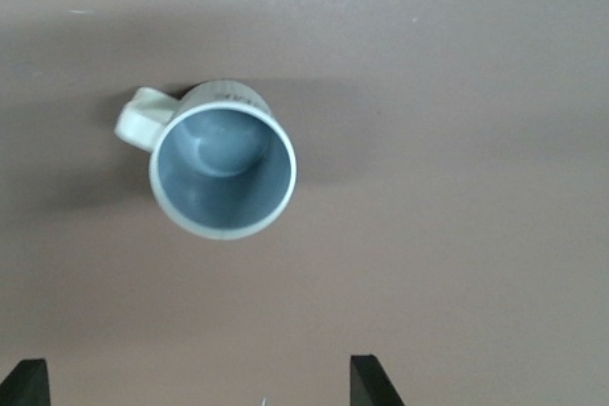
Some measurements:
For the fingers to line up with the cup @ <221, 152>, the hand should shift 3 millimeters right.
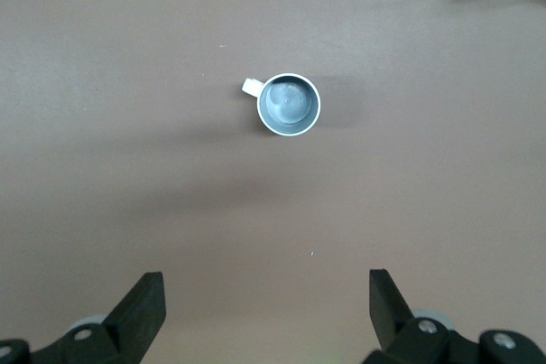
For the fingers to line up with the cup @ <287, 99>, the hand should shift 9 millimeters right.
